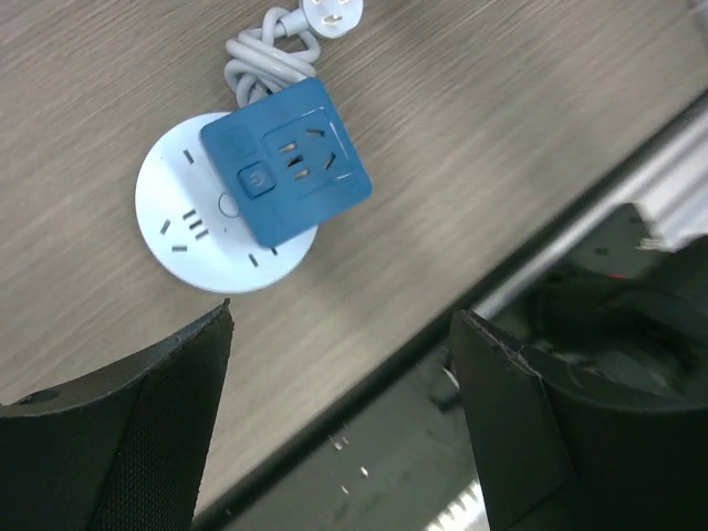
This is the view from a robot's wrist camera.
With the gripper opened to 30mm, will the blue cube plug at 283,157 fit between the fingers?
No.
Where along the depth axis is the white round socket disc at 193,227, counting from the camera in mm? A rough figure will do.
238
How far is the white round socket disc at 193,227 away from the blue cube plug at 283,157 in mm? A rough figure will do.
80
